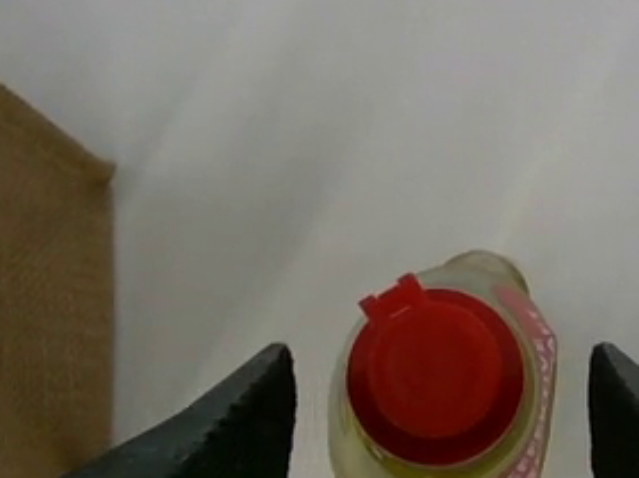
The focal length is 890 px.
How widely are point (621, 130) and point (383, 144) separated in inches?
3.85

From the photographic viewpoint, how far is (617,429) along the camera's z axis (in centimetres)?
12.0

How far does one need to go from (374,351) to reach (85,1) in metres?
0.313

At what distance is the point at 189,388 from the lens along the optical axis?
350 mm

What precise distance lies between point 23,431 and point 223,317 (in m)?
0.086

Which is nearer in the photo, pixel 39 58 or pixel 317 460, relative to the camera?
pixel 317 460

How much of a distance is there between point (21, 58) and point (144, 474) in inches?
13.39

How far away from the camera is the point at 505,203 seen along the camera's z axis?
1.147 ft

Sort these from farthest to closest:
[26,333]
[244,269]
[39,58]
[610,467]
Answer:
[39,58]
[244,269]
[26,333]
[610,467]

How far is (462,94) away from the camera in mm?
365

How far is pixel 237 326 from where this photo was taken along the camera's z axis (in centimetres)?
35.4

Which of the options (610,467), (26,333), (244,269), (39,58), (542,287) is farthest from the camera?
(39,58)

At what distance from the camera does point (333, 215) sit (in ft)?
1.182

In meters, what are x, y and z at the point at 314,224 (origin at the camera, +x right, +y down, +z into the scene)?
(-0.001, -0.006, 0.360)

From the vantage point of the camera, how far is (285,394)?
14.4cm

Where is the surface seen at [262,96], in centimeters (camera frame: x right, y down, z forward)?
(-2.2, -5.9, 37.9)

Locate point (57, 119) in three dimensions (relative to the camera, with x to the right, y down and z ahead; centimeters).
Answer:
(-10.7, -5.0, 39.1)

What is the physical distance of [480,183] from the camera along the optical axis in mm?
354

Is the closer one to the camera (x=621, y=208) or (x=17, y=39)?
(x=621, y=208)

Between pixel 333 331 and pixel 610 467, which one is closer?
pixel 610 467

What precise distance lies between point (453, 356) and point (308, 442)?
211 millimetres

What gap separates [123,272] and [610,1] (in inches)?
9.06

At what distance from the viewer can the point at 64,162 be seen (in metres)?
0.356
